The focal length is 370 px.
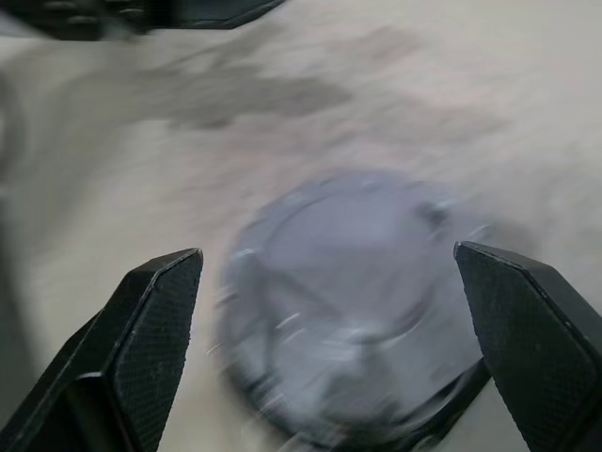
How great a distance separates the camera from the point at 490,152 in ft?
0.562

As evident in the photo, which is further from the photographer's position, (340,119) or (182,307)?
(340,119)

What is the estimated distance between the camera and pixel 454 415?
102mm

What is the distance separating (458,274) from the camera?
12.6 cm

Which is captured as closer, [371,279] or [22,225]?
[371,279]

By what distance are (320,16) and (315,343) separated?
0.243 m

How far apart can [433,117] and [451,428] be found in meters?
0.148

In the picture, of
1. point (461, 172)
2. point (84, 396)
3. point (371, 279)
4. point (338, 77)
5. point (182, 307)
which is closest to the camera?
point (84, 396)

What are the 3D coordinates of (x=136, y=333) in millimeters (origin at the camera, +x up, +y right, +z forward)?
(-19, -27, 64)

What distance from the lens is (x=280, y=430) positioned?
110 mm

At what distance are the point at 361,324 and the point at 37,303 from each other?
0.143 metres

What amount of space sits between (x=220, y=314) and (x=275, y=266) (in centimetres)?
2.7

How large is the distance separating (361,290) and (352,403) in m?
0.035

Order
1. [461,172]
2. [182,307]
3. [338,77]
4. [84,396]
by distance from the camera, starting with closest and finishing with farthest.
[84,396]
[182,307]
[461,172]
[338,77]

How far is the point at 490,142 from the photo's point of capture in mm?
175

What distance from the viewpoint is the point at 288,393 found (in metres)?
0.113

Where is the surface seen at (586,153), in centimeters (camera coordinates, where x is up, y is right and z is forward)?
(3.1, 12.8, 16.1)

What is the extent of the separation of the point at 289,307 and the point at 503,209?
9.6cm

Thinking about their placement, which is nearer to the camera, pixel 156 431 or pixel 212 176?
pixel 156 431

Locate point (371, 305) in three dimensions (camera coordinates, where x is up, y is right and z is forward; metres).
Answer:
(-0.026, 0.024, 0.121)

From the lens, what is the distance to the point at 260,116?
21.7cm

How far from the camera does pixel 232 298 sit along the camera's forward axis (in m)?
0.140

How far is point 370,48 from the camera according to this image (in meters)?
0.239
